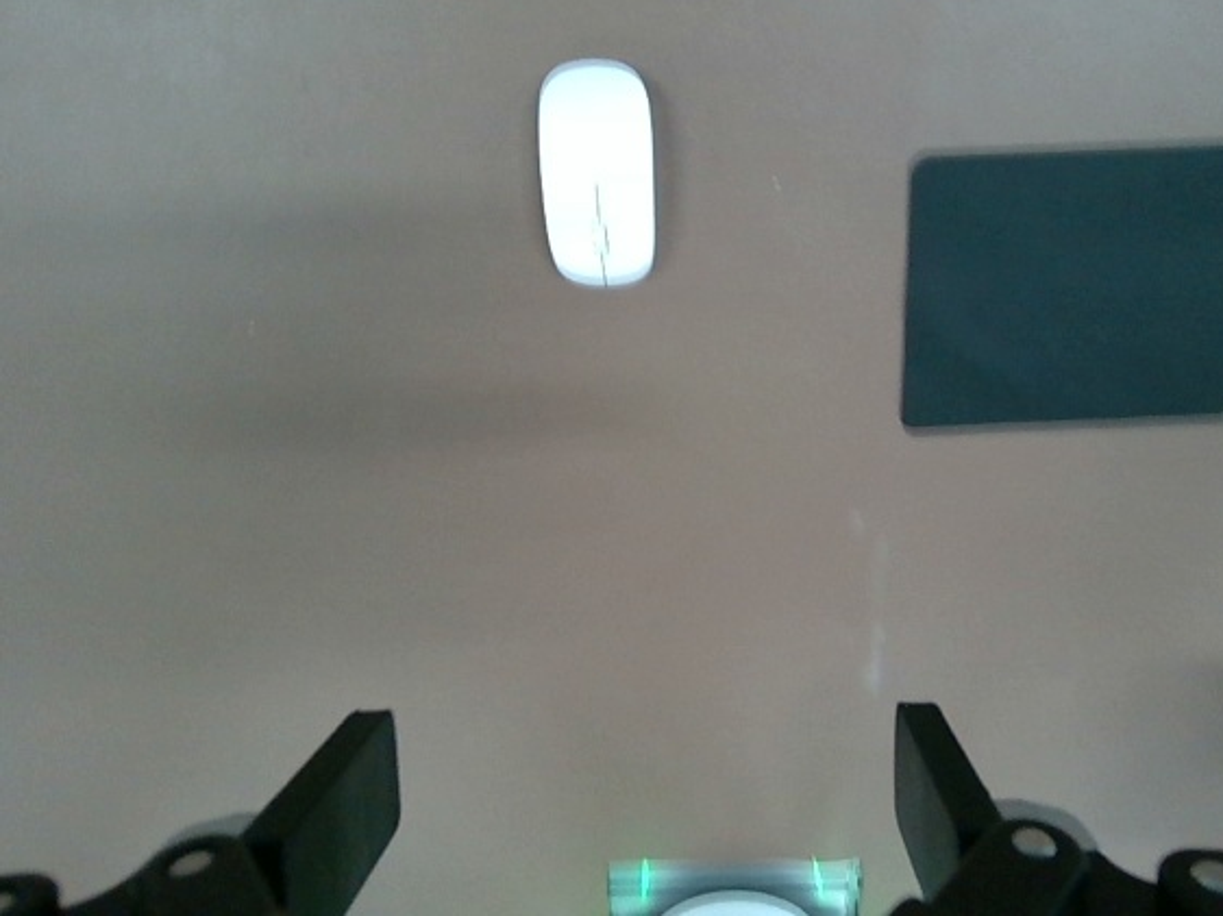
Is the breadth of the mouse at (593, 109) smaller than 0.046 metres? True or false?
False
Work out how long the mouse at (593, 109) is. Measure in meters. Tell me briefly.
End to end, the mouse at (593, 109) spans about 0.116 metres.
